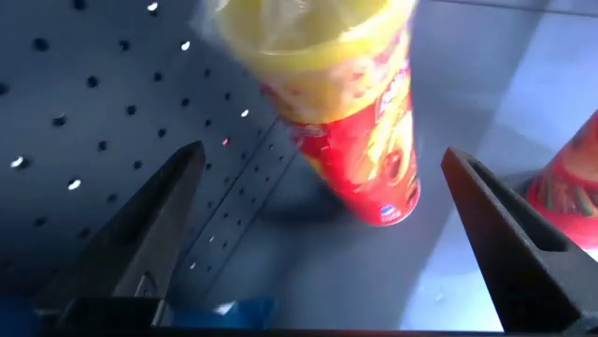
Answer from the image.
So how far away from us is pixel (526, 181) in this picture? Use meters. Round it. approximately 0.25 m
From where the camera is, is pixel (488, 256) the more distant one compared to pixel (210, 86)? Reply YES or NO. NO
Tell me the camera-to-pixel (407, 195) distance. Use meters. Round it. approximately 0.22 m
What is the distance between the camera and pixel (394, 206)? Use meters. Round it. approximately 0.22 m
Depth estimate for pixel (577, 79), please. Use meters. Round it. approximately 0.28 m
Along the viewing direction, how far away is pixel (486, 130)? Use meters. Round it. approximately 0.28 m
